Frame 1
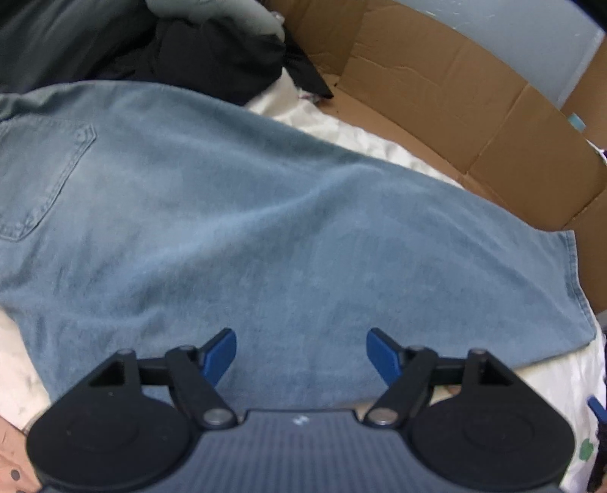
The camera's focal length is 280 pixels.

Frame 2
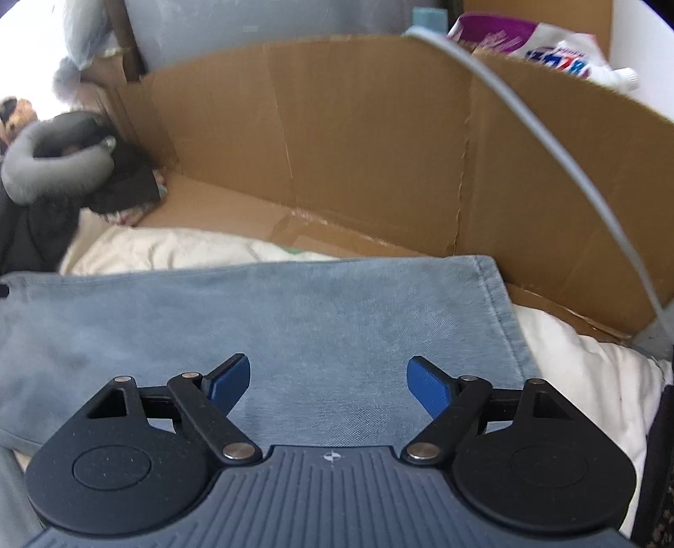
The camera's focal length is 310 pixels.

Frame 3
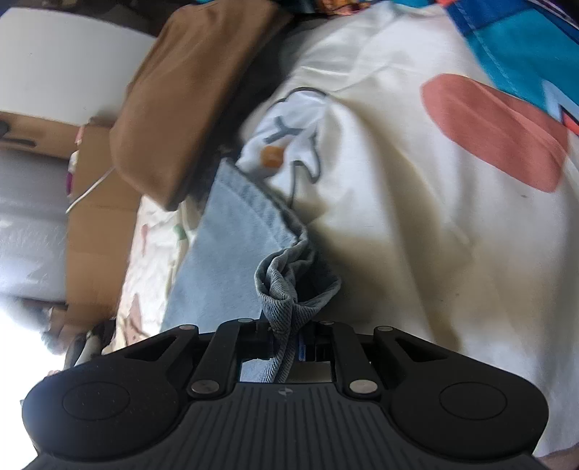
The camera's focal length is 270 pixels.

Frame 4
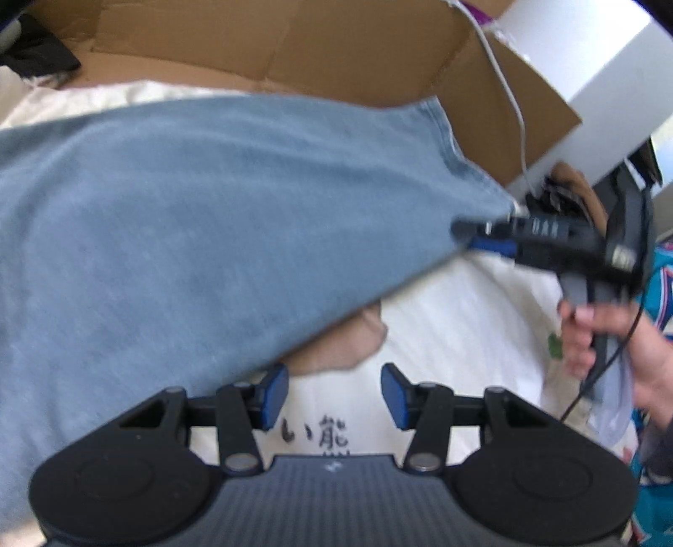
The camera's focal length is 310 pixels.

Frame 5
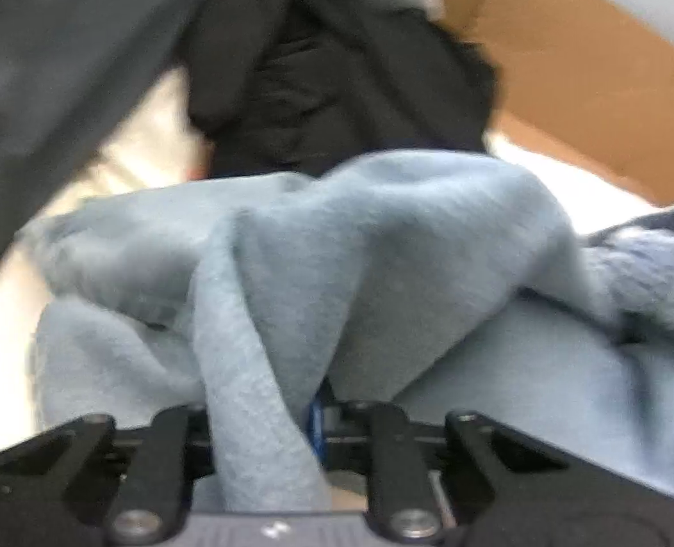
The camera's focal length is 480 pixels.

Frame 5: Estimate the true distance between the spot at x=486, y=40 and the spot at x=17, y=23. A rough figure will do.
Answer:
It's about 600 millimetres.
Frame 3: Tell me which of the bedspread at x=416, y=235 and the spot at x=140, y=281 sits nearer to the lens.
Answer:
The bedspread at x=416, y=235 is closer to the camera.
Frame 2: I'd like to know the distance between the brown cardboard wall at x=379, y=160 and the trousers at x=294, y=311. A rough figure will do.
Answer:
167 millimetres or so.
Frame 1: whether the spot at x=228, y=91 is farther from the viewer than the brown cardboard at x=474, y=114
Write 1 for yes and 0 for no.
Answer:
0
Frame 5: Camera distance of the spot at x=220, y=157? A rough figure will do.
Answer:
That's 280 millimetres.
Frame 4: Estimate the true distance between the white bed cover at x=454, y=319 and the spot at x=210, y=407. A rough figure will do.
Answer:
Roughly 234 millimetres.
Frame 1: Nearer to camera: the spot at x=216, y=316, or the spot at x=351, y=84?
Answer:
Going with the spot at x=216, y=316.
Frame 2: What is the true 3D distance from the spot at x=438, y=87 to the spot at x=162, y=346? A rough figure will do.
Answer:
Looks like 338 millimetres.
